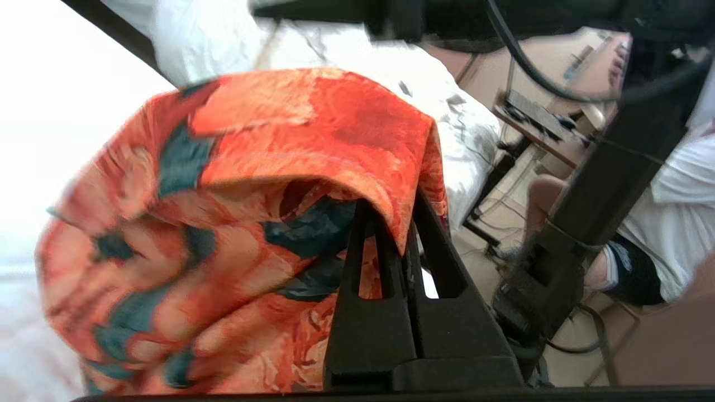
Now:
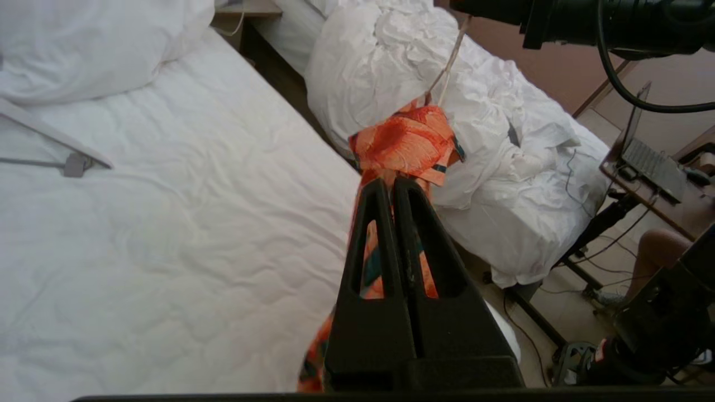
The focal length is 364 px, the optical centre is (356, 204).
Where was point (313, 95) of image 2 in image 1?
[164, 53]
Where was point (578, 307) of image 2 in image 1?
[483, 266]
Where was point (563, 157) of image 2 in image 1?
[453, 113]
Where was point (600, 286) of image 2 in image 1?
[497, 242]
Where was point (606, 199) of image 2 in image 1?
[497, 151]
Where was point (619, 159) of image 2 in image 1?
[506, 103]
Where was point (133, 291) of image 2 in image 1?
out of view
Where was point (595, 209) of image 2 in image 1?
[489, 159]
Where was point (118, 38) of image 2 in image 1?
out of view
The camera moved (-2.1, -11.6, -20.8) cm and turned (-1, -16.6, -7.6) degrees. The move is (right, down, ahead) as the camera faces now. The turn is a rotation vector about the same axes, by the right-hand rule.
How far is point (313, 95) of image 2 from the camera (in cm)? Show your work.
Same point in image 1: (164, 53)
Lens distortion: small
Corrected for the turn = (164, 53) rotated by (1, 16.6, 7.6) degrees = (302, 44)
Parallax in y = 44 - 95 = -51 px
Pixels from centre = 44 - 204 = -160 px
Depth = (focal length × move down - pixels from centre × move ahead) / parallax = (364 × (-11.6) - (-160) × (-20.8)) / (-51) = (-4222.4 - 3328) / (-51) = -7550.4 / (-51) = 148.0 cm
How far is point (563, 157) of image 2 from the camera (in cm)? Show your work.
Same point in image 1: (453, 113)
Lens distortion: small
Corrected for the turn = (453, 113) rotated by (1, 16.6, 7.6) degrees = (594, 116)
Parallax in y = 116 - 157 = -41 px
Pixels from centre = 116 - 204 = -88 px
Depth = (focal length × move down - pixels from centre × move ahead) / parallax = (364 × (-11.6) - (-88) × (-20.8)) / (-41) = (-4222.4 - 1830.4) / (-41) = -6052.8 / (-41) = 147.6 cm
